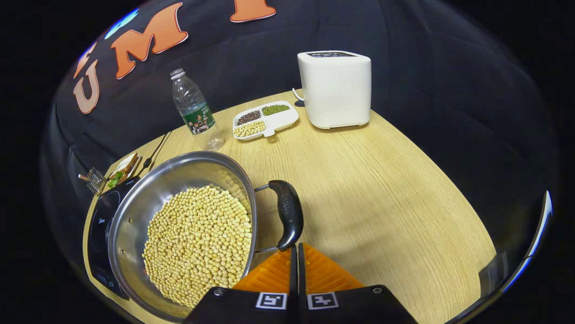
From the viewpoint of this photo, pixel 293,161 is 0.279 m away.
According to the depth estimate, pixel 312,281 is 0.080 m from the camera.
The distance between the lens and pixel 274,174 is 0.265 m.
